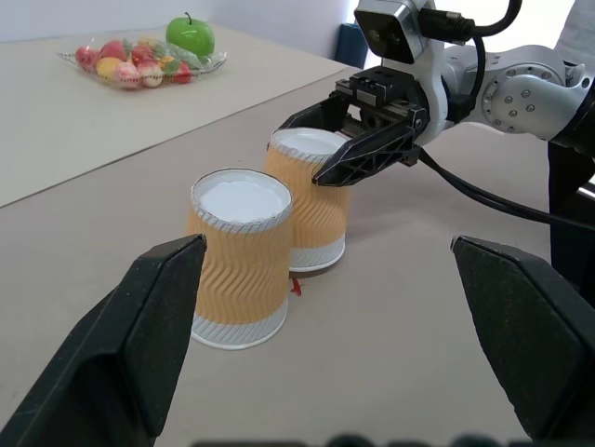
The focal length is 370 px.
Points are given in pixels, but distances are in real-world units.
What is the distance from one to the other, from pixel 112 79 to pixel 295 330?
1.423ft

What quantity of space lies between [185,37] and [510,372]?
61.4 cm

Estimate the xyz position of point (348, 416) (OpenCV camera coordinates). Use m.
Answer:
(0.027, 0.103, 0.194)

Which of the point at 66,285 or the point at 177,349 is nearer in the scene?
the point at 177,349

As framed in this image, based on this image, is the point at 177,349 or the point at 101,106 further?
the point at 101,106

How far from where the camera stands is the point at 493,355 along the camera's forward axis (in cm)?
8.2

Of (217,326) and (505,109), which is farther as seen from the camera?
(505,109)

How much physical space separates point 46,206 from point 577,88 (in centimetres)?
41.8

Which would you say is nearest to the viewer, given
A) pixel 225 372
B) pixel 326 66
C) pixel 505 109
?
pixel 225 372

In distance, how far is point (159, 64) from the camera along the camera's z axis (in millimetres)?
502

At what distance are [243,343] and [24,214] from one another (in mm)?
196

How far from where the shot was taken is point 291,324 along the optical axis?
235 mm

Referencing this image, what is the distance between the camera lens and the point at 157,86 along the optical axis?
51.5cm

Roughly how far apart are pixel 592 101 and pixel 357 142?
19.4 cm

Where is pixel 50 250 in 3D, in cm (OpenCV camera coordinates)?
(-16.9, 1.8, 24.7)

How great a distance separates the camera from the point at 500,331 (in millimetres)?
80

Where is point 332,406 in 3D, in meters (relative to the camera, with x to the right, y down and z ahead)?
(0.019, 0.099, 0.197)

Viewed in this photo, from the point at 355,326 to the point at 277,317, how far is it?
5.3cm

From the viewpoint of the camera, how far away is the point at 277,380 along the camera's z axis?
20.3 centimetres

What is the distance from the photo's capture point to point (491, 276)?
0.276ft

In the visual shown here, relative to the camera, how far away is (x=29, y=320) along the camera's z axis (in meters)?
0.206

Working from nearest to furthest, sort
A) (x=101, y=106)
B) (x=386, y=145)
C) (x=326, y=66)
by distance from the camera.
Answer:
(x=386, y=145)
(x=101, y=106)
(x=326, y=66)

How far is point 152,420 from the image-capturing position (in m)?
0.067
